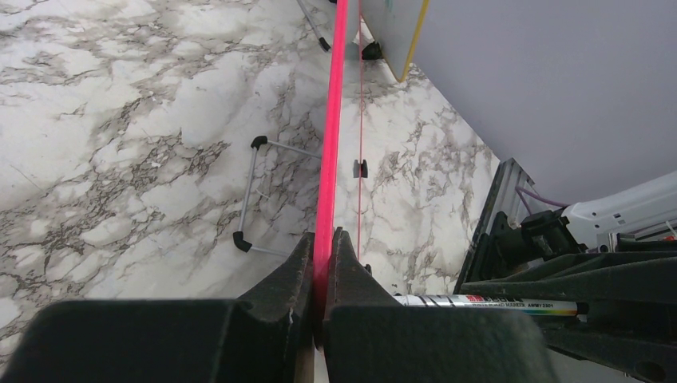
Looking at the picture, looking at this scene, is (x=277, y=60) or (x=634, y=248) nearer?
(x=634, y=248)

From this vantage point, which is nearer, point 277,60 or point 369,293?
point 369,293

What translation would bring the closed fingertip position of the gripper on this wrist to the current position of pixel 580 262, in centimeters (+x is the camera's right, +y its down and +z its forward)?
(14.8, 2.1, 5.4)

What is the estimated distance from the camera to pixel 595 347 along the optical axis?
157 millimetres

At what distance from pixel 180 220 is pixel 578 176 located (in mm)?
860

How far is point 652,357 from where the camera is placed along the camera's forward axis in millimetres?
143

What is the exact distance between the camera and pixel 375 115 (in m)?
0.630

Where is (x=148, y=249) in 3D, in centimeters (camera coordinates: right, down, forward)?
(-18.2, 5.1, 32.4)

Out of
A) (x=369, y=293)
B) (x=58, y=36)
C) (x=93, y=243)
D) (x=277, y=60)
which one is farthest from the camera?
(x=277, y=60)

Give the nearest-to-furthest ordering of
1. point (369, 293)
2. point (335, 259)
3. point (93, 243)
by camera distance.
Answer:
point (369, 293)
point (335, 259)
point (93, 243)

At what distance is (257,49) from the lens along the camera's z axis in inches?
20.90

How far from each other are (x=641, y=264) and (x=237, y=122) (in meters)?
0.419

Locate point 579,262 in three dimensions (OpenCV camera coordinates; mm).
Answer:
(141, 40, 203)

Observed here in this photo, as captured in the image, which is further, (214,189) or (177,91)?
(177,91)

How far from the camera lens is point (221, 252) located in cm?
36.2

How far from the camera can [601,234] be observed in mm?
500

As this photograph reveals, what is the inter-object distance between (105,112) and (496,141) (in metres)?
0.810

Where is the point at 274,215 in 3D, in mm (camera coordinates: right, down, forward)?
(-81, 25, 416)

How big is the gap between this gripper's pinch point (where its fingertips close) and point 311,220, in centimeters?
29.7

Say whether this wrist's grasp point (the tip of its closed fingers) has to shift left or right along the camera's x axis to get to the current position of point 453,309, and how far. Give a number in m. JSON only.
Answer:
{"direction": "right", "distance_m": 0.018}

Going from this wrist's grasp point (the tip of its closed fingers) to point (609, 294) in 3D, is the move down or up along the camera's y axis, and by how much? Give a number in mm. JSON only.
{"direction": "down", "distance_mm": 27}

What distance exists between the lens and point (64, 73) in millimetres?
351

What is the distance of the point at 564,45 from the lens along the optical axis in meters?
0.687

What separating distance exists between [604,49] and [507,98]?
0.193m

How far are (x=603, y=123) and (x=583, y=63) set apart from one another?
5.41 inches

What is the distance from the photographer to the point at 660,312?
0.160m

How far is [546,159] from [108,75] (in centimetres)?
87.5
